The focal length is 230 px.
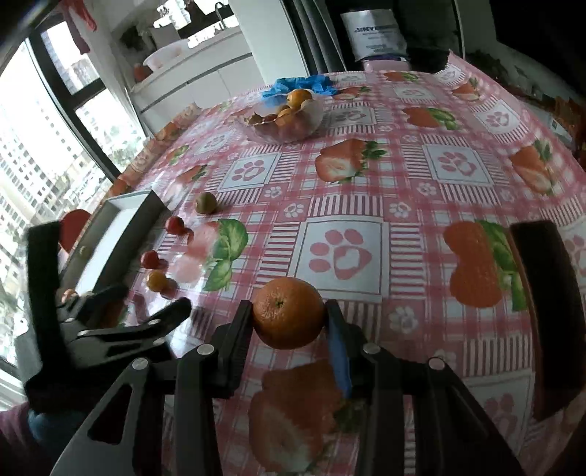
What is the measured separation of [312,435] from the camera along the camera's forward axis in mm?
103

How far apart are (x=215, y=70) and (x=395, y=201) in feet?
5.185

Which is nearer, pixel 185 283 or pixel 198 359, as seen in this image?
pixel 198 359

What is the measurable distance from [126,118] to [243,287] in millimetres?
2154

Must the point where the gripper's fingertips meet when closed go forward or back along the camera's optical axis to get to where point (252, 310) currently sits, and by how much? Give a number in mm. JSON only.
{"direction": "back", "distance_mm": 21}

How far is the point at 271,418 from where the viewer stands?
0.381 ft

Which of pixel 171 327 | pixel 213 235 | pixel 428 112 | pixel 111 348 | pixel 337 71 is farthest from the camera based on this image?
pixel 337 71

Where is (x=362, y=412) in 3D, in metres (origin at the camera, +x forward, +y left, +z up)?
(0.104, -0.045, -0.097)

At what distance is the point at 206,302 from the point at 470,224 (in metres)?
0.239

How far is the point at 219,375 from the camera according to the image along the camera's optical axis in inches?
2.56

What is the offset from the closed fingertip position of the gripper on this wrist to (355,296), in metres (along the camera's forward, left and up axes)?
(0.019, -0.045, 0.005)

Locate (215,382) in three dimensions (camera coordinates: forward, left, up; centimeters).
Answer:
(6.3, 2.4, -4.3)

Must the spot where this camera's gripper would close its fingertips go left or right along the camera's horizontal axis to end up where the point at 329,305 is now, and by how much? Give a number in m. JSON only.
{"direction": "right", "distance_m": 0.020}

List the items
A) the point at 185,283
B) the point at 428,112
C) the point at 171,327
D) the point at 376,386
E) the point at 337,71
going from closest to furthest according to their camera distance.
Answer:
the point at 376,386, the point at 171,327, the point at 185,283, the point at 428,112, the point at 337,71

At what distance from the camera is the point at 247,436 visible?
11.1 cm

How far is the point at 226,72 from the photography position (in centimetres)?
110.0

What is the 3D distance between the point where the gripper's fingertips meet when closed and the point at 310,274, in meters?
0.047

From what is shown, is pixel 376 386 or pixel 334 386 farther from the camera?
pixel 334 386

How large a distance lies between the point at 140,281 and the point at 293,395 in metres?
0.222

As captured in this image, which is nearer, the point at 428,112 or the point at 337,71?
the point at 428,112

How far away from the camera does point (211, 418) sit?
0.047 metres

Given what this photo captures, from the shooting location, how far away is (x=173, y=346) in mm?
168

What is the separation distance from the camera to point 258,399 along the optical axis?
0.126 meters

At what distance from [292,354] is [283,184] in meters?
0.174

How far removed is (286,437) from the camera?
4.17 inches

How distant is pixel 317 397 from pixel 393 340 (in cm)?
6.0

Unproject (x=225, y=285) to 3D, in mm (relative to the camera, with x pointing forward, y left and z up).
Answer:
(188, 54, -31)
